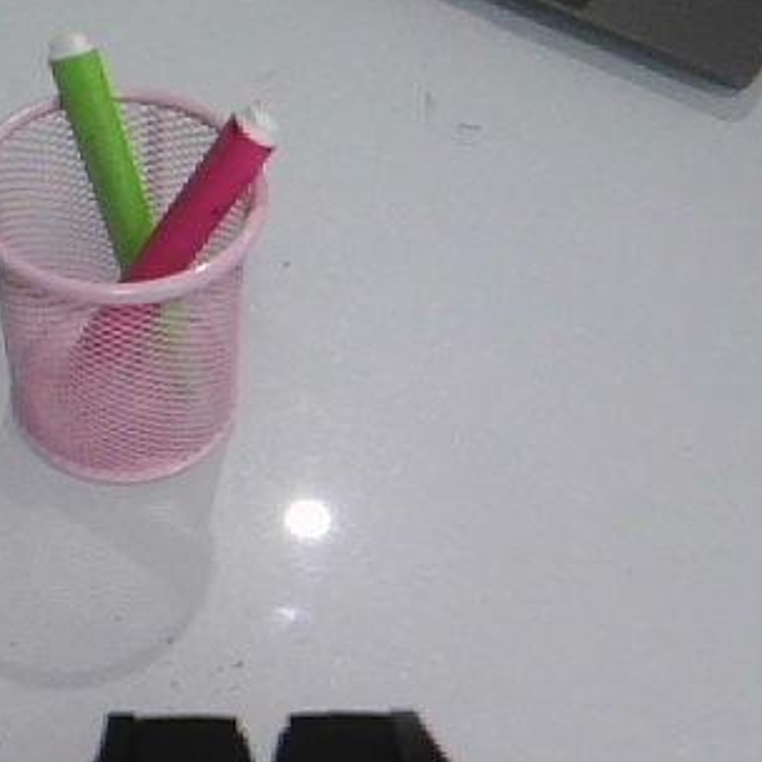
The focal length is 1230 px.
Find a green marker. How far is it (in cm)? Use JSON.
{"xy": [76, 58], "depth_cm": 35.1}
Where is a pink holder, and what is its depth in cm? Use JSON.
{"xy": [126, 367], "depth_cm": 37.3}
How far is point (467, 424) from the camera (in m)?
0.444
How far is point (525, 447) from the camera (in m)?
0.440
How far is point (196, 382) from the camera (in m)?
0.393
